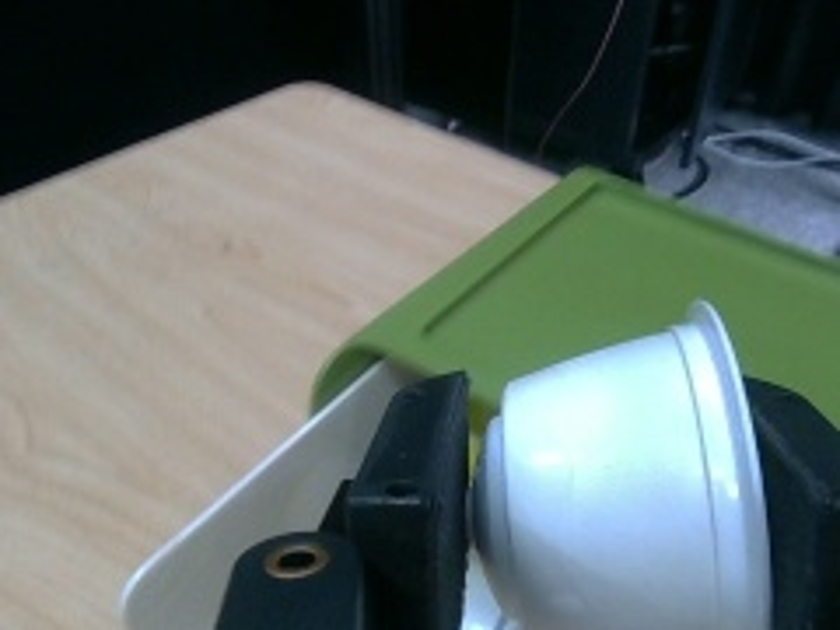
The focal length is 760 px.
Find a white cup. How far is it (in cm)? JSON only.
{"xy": [624, 537], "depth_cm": 8.1}
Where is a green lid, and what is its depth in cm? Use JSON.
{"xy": [582, 278], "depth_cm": 22.9}
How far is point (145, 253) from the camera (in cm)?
43.3
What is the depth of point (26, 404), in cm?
34.3
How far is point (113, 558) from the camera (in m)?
0.290
